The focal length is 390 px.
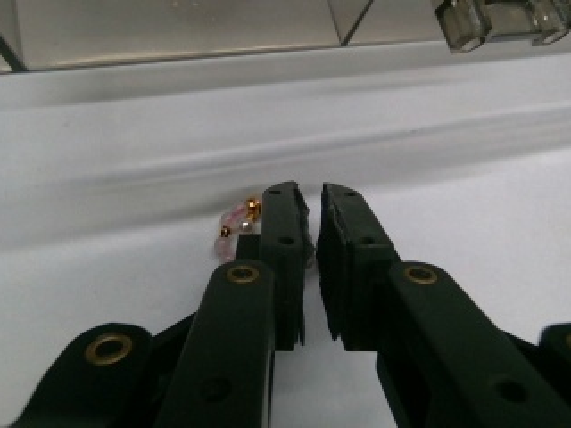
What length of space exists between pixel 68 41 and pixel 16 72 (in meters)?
0.02

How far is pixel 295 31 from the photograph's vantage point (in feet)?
0.29

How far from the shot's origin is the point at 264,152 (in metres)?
0.12

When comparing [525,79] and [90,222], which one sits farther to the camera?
[525,79]

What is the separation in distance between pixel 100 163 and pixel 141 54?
3.9 centimetres

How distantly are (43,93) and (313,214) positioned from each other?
3.37 inches

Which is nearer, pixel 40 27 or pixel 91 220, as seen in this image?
pixel 40 27

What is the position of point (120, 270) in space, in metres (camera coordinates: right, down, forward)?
(-0.044, 0.015, 0.102)

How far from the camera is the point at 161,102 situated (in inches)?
4.66

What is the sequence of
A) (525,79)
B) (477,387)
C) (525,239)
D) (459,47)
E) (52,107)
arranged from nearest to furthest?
(477,387) → (459,47) → (52,107) → (525,239) → (525,79)

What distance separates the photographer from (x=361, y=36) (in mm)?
95

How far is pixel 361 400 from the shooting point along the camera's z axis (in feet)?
0.34

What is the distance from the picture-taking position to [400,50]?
14.5 centimetres

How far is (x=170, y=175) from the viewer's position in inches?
4.43

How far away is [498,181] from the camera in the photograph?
13.8 centimetres

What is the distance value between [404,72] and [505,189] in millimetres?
56

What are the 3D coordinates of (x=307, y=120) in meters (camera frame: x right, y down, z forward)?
(0.007, -0.031, 0.128)

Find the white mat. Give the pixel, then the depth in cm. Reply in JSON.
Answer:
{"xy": [82, 179], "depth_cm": 10.7}
